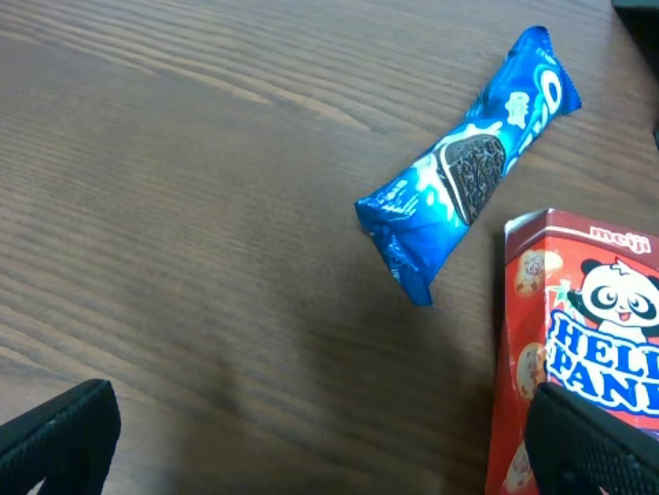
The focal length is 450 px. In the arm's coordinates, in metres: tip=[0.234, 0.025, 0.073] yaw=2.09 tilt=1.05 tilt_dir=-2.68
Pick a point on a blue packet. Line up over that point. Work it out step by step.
Blue packet: pixel (418, 213)
Spot straight below the gripper: (292, 465)
Offset right in the image: about 0.045 m
Offset up in the image: about 0.089 m
Image right, in the arm's axes = (cos(yaw), sin(yaw)) = (cos(2.09), sin(2.09)) = (-0.496, 0.868)
Image up, in the arm's axes = (-sin(yaw), cos(yaw)) = (-0.868, -0.496)
Move = offset right * image right + offset up * image up = 0.045 * (-0.496, 0.868) + 0.089 * (-0.868, -0.496) = (-0.100, -0.005) m
Goal = tip + move = (0.234, 0.025) + (-0.100, -0.005) = (0.134, 0.020) m
Length of the move = sqrt((-0.100)^2 + (-0.005)^2) = 0.100 m
Lined up before moving (within 0.02 m)? 0.100 >= 0.02, so no
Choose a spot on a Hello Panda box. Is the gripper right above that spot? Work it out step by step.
Hello Panda box: pixel (604, 334)
Spot straight below the gripper: (292, 465)
Offset right in the image: about 0.106 m
Offset up in the image: about 0.037 m
Image right, in the arm's axes = (cos(yaw), sin(yaw)) = (cos(2.09), sin(2.09)) = (-0.496, 0.868)
Image up, in the arm's axes = (-sin(yaw), cos(yaw)) = (-0.868, -0.496)
Move = offset right * image right + offset up * image up = 0.106 * (-0.496, 0.868) + 0.037 * (-0.868, -0.496) = (-0.085, 0.074) m
Goal = tip + move = (0.234, 0.025) + (-0.085, 0.074) = (0.149, 0.099) m
Length of the move = sqrt((-0.085)^2 + 0.074^2) = 0.113 m
Lined up (within 0.02 m)? 0.113 >= 0.02, so no
